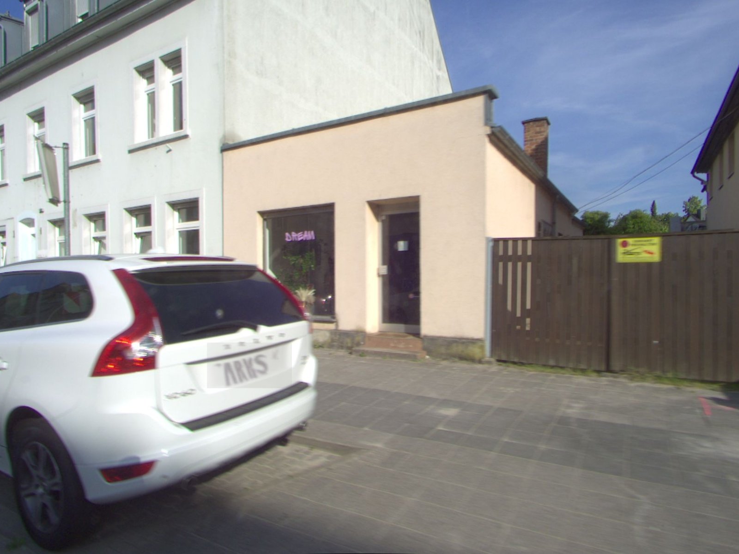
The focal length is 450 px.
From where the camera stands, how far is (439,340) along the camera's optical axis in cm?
694

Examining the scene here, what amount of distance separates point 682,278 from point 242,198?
7467 millimetres

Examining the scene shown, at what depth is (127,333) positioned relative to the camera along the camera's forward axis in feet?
7.69

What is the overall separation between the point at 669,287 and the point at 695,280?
0.86ft

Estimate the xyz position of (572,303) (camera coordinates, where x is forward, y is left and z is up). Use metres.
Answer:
(6.08, -2.69, -0.34)

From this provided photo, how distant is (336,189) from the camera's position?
7.95m

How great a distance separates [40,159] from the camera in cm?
653

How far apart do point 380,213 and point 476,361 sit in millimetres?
2943

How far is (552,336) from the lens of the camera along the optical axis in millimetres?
6188

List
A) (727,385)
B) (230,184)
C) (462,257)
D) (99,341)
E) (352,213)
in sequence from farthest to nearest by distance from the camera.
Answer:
(230,184)
(352,213)
(462,257)
(727,385)
(99,341)

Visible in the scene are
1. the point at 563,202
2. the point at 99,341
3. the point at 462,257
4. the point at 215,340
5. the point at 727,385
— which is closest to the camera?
the point at 99,341

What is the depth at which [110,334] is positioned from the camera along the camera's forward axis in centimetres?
233

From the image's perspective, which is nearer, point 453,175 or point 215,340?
point 215,340

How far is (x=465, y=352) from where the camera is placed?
675 cm

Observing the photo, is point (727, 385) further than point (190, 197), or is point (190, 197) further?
point (190, 197)

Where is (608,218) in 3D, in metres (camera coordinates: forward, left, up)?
(29.23, -15.13, 3.56)

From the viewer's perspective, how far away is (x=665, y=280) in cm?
557

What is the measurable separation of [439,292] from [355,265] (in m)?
1.59

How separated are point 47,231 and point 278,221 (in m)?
7.91

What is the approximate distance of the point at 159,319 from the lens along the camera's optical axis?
2.50 metres

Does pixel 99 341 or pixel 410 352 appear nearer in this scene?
pixel 99 341

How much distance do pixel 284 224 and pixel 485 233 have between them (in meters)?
5.87

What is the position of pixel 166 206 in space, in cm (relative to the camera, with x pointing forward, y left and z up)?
(1046, 473, 158)
